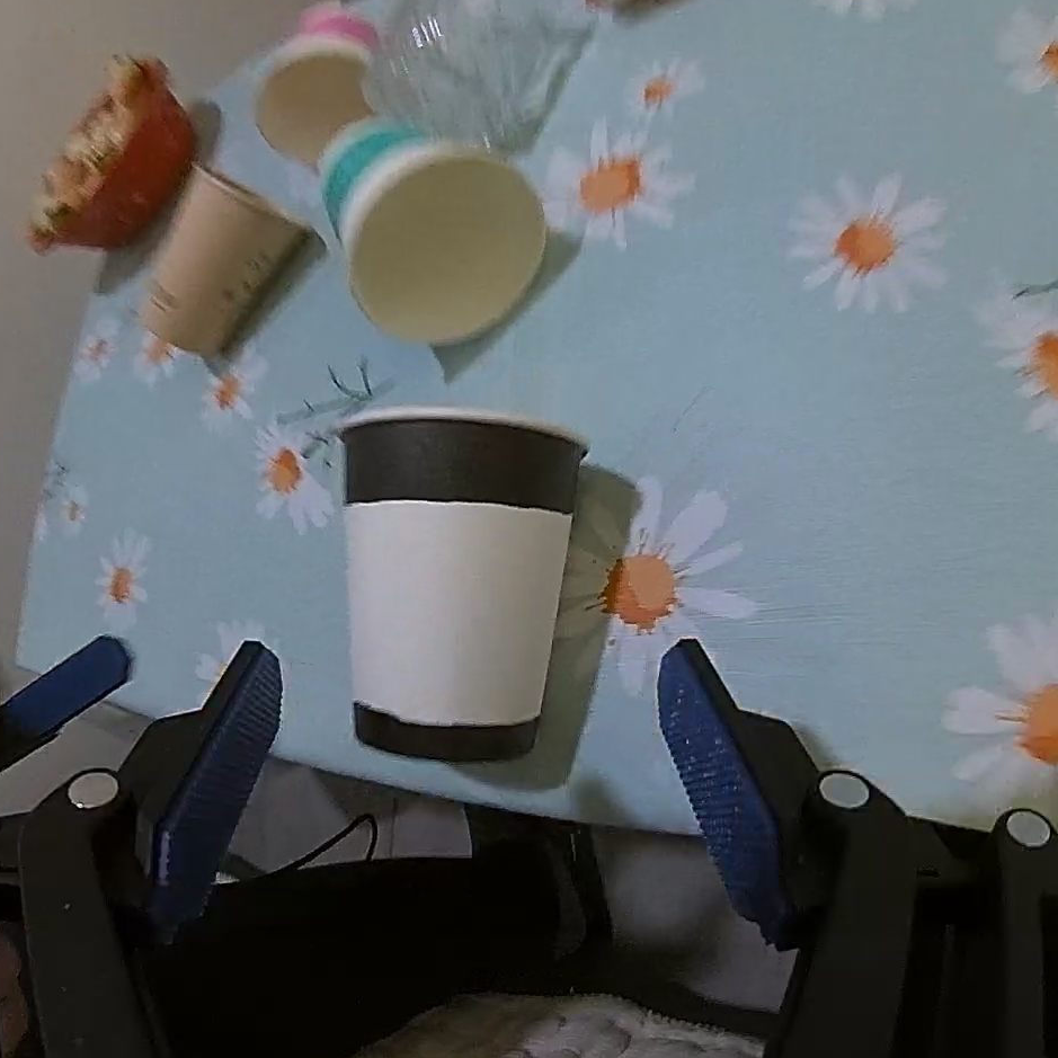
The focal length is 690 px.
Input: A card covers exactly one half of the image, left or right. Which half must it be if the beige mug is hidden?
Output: left
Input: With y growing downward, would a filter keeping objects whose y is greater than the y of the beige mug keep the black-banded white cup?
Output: yes
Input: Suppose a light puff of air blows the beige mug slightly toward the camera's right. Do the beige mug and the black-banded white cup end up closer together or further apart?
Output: closer together
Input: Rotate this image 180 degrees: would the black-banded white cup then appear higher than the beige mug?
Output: yes
